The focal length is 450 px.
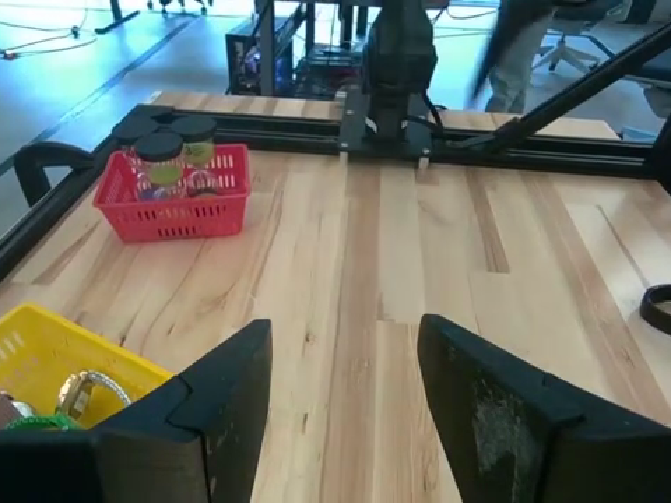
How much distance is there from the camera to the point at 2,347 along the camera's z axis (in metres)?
0.309

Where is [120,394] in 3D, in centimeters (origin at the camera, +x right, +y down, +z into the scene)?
(-14.6, 9.8, 29.8)

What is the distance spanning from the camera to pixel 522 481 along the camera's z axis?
0.066 meters

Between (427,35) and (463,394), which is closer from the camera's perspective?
(463,394)

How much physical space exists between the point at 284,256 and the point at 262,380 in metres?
0.378

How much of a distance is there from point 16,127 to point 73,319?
2.810 m

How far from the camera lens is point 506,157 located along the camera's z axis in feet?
2.030

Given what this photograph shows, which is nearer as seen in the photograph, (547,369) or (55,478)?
(55,478)

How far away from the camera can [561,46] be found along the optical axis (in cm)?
336.9

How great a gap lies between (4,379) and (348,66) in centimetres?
288.1

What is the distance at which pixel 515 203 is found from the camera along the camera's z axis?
0.560 metres

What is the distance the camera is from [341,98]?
0.754m

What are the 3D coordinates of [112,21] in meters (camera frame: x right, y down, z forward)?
(-2.096, -2.163, 4.123)

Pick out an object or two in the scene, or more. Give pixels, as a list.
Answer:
- clear ring (91, 393)

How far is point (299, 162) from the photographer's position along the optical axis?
2.016 feet

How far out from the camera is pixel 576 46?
11.723ft

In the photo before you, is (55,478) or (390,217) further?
(390,217)

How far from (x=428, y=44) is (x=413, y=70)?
3.3 cm
